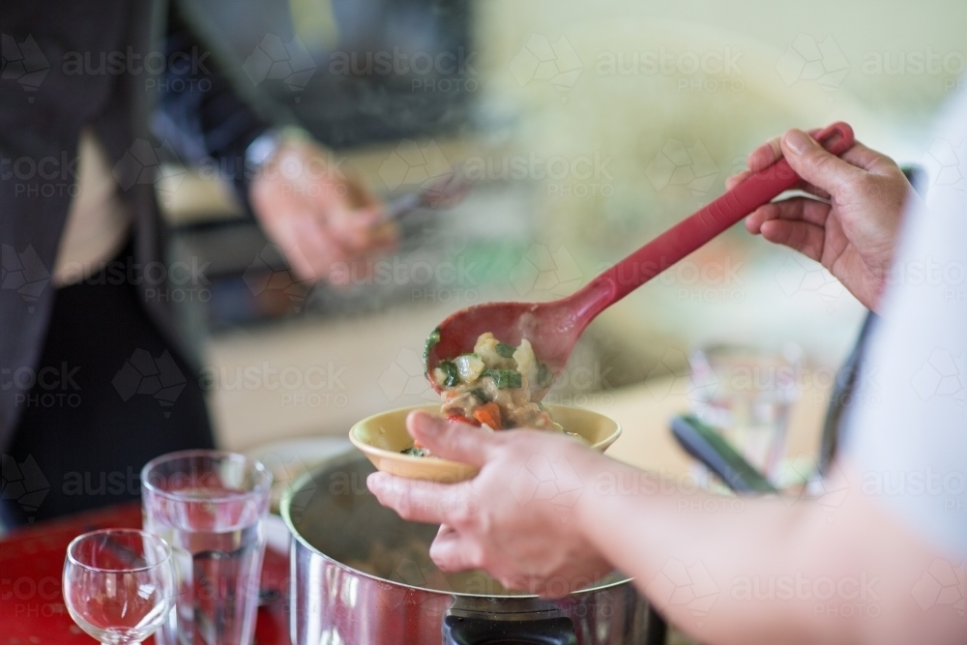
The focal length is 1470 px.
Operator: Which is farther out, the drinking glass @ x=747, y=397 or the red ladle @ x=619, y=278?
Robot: the drinking glass
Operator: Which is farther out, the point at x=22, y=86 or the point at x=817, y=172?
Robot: the point at x=22, y=86
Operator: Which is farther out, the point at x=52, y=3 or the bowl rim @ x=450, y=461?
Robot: the point at x=52, y=3
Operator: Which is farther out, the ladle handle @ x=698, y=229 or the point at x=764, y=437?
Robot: the point at x=764, y=437
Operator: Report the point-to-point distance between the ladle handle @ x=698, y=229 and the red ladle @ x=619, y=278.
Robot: 54 mm
